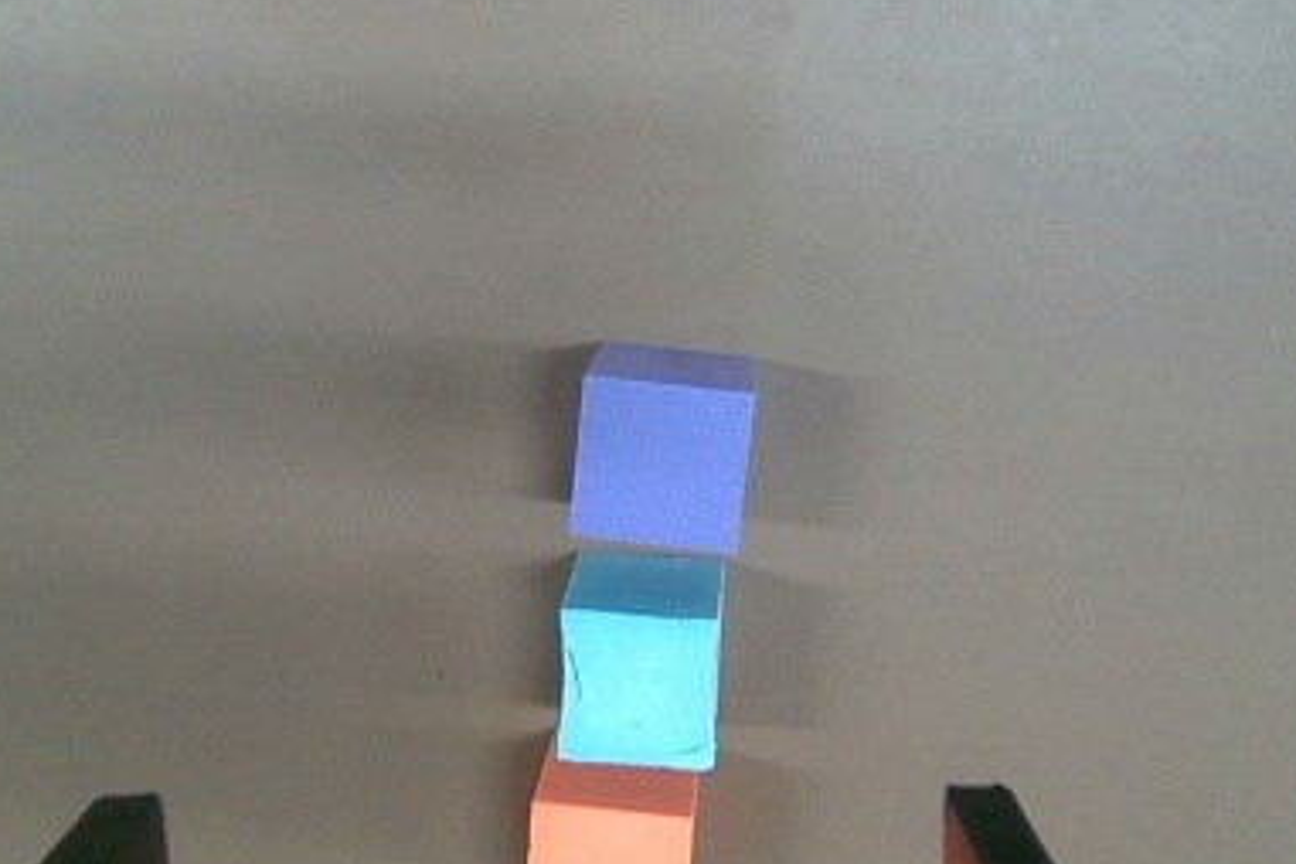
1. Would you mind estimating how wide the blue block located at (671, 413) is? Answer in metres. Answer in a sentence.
The physical width of the blue block located at (671, 413) comes out to 0.059 meters.
